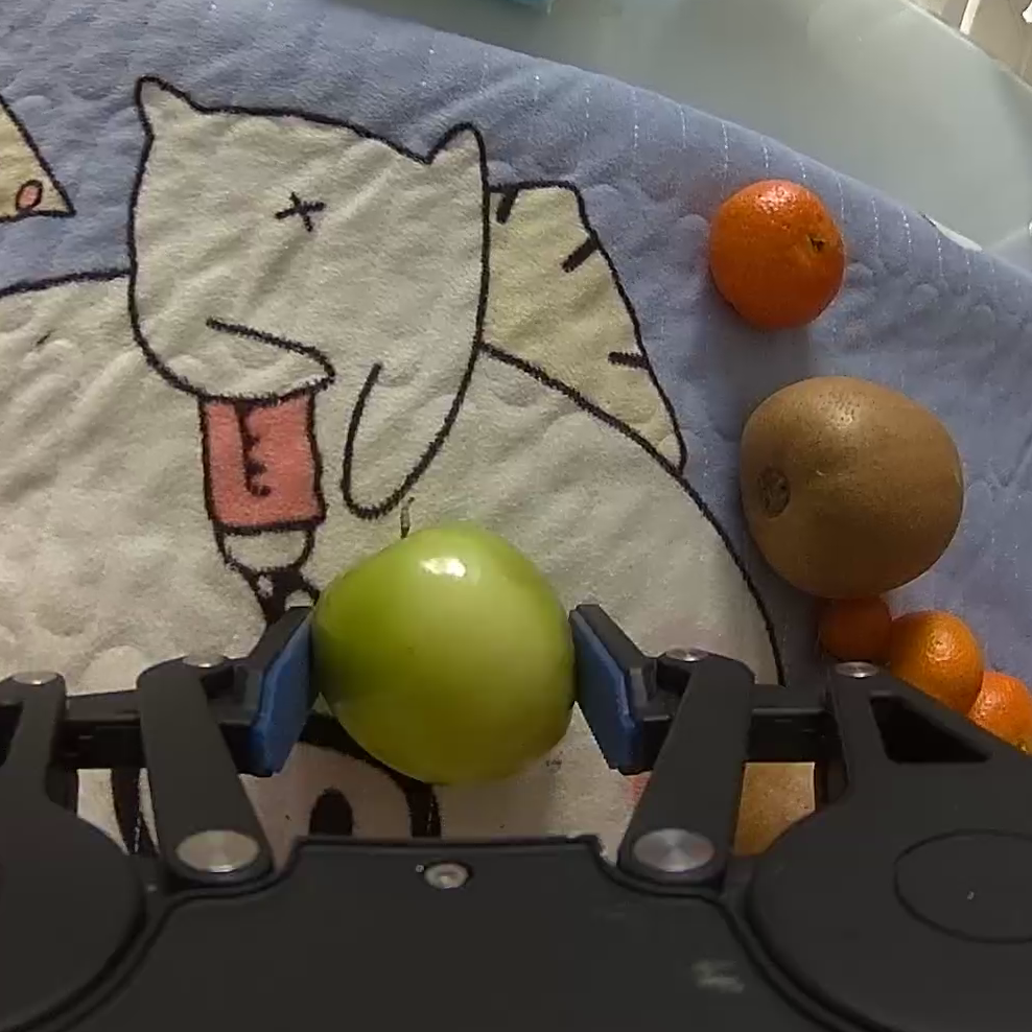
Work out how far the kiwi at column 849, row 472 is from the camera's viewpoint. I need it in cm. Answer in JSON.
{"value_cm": 16.4}

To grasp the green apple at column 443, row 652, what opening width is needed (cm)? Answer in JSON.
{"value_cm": 4.4}

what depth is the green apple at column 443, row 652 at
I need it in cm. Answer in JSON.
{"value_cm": 12.3}

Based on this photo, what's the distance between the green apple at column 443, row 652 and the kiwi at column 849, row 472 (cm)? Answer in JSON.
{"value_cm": 10.6}

